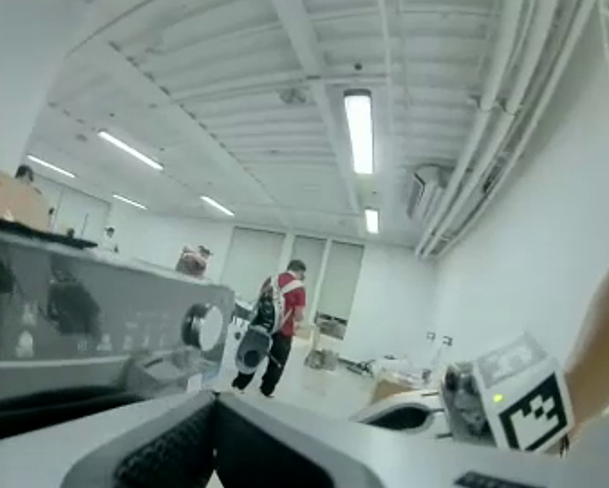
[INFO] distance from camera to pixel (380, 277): 5.34 metres
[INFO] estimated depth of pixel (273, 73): 2.16 metres
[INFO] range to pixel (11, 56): 0.72 metres
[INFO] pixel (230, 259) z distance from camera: 5.47 metres
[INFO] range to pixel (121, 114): 2.77 metres
